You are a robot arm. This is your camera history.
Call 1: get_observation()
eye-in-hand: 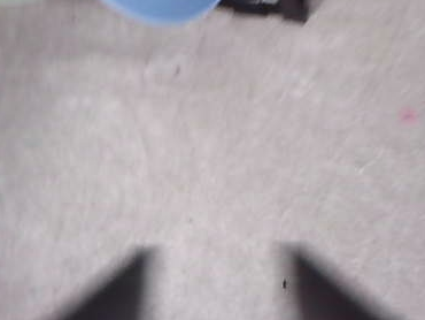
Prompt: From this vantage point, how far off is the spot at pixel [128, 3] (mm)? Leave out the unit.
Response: 259

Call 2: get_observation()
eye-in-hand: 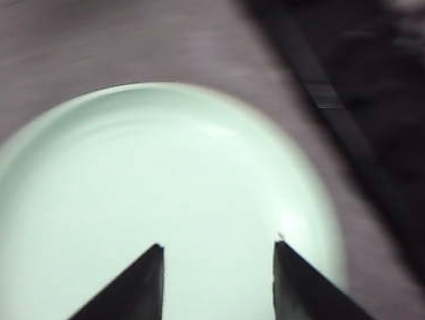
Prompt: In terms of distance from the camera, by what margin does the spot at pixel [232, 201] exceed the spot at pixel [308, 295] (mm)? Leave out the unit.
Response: 236

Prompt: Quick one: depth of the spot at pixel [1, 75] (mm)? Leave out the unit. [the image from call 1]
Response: 406

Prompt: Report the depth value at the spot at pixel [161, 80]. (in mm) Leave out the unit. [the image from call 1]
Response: 369

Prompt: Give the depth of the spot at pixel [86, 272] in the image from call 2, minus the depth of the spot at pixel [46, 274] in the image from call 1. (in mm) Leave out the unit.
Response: -90

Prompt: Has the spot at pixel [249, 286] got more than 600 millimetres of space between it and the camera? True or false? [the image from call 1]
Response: false

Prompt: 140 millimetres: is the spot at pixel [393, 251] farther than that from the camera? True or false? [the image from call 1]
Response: true

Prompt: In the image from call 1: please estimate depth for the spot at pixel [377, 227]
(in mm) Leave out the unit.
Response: 324

